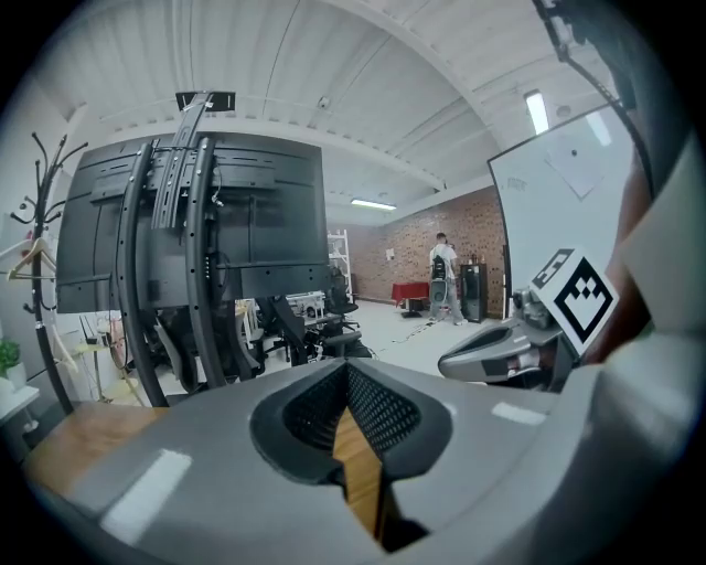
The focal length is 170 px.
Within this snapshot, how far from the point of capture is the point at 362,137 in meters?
1.742

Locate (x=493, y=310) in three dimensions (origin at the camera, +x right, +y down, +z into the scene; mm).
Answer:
(2404, 511, 2203)

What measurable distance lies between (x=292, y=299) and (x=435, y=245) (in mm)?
2867

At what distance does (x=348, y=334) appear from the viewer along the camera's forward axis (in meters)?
1.005

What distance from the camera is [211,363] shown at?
0.319m

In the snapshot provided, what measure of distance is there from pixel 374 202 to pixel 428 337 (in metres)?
2.472

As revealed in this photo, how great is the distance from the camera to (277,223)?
53.5cm

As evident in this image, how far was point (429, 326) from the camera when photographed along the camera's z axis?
243.0 centimetres

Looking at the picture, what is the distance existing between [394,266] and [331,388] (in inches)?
156.61

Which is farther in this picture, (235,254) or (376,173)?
(376,173)

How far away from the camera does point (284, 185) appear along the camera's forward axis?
21.54 inches

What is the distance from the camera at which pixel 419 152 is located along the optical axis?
6.541ft

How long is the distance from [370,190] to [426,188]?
1.122m

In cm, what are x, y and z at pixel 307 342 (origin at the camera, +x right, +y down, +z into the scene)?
(-27.9, 43.7, 109.6)

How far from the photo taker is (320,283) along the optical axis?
600 millimetres

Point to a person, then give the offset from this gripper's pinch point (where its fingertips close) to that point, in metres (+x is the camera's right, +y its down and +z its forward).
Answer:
(441, 277), offset (1.510, -0.088, 2.364)

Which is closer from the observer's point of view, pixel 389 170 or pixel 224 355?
pixel 224 355

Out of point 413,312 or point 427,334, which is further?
point 413,312
